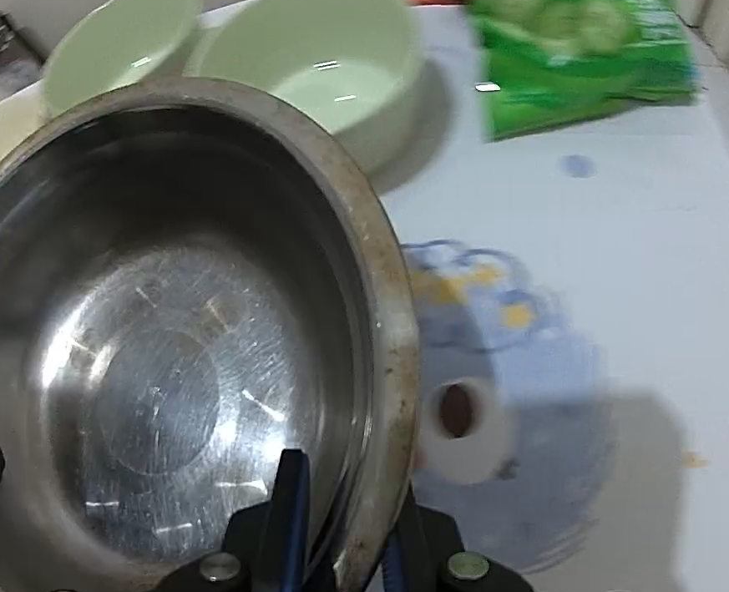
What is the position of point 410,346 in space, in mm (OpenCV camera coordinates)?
(9, 10, 98)

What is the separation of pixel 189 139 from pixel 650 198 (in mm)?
208

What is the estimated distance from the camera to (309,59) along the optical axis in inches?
10.82

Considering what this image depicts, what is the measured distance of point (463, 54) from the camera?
27.2 cm

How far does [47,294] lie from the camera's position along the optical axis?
16.6cm

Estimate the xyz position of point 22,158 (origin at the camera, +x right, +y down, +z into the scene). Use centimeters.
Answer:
(-11.5, -5.0, 14.3)

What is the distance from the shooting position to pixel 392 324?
9.9 cm

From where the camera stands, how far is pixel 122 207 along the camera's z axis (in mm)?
163

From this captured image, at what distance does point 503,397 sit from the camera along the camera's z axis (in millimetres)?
207

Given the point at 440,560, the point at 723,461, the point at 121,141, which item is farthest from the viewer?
the point at 723,461

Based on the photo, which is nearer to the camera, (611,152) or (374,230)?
(374,230)

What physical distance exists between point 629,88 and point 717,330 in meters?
0.126

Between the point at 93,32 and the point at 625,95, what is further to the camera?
the point at 93,32

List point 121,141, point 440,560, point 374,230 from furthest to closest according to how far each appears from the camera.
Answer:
1. point 121,141
2. point 374,230
3. point 440,560

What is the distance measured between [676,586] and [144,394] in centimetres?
22.8

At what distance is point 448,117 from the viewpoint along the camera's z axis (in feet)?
0.849

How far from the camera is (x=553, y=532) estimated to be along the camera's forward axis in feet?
0.603

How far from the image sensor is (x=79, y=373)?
0.166m

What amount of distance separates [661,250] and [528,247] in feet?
0.219

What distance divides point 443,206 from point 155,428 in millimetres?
162

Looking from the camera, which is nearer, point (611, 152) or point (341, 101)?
point (611, 152)

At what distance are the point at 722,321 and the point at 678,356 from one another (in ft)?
0.102

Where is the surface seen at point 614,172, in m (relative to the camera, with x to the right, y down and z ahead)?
(0.124, -0.063, 0.231)
